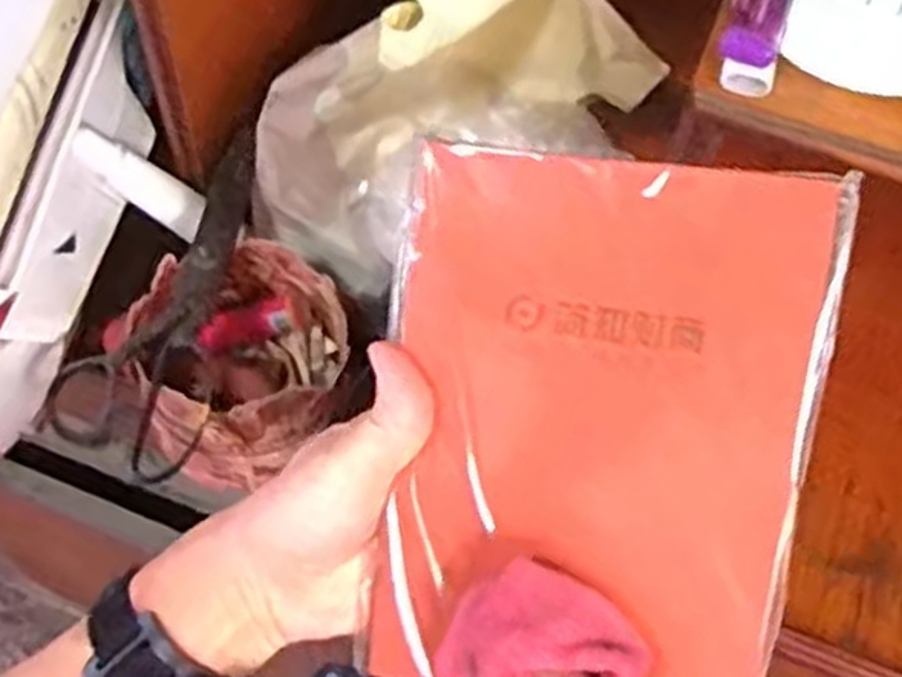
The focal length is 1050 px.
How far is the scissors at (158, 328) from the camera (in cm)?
59.1
